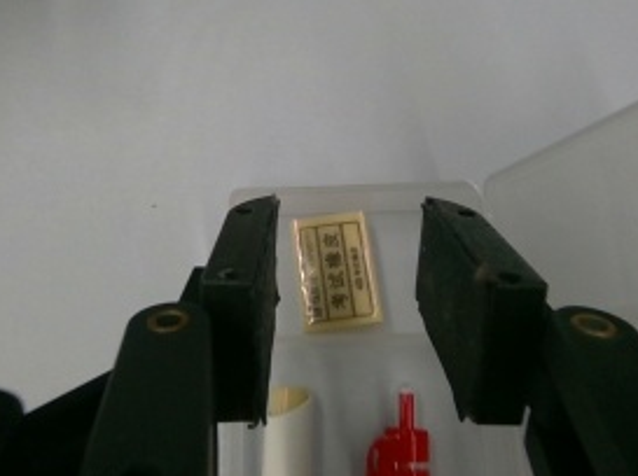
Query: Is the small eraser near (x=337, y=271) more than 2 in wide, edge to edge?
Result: no
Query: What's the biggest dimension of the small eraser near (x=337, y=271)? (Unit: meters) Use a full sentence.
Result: In the real world, the longest dimension of the small eraser near (x=337, y=271) is about 0.031 m.
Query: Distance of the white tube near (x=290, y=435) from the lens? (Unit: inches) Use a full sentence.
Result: The camera sees the white tube near (x=290, y=435) at a depth of 5.1 in.
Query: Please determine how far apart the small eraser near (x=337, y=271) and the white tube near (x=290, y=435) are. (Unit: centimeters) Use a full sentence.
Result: The direct distance between the small eraser near (x=337, y=271) and the white tube near (x=290, y=435) works out to 4.4 cm.
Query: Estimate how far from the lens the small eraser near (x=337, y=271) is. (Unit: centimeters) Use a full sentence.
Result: The estimated depth of the small eraser near (x=337, y=271) from the camera is 14.1 cm.
